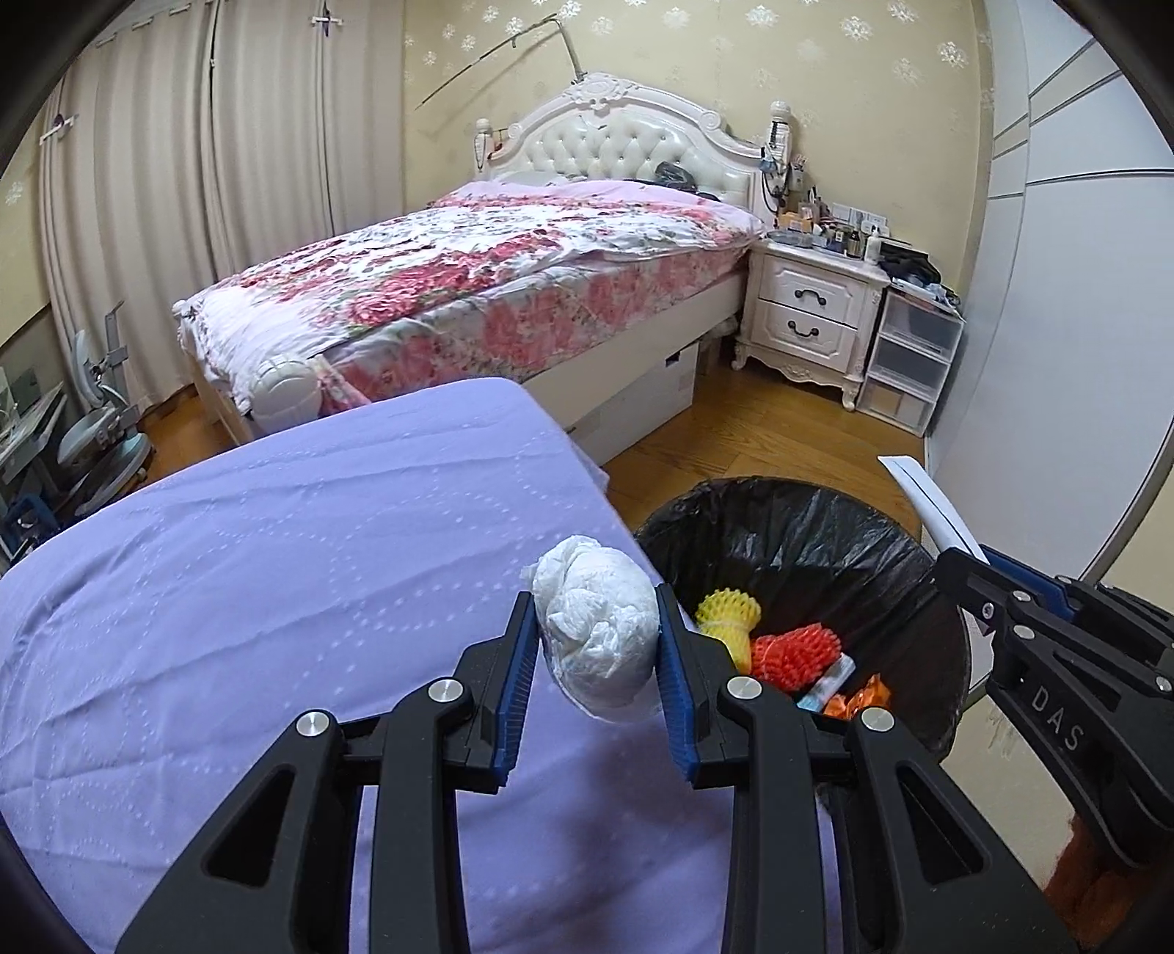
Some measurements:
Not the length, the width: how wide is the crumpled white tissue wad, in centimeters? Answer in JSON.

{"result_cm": 2.9}

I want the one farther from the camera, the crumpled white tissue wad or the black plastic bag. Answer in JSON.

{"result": "black plastic bag"}

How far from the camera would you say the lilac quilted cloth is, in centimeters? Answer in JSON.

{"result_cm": 18.7}

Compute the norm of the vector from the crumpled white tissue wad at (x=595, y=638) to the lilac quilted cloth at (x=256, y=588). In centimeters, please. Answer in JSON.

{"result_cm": 20.2}

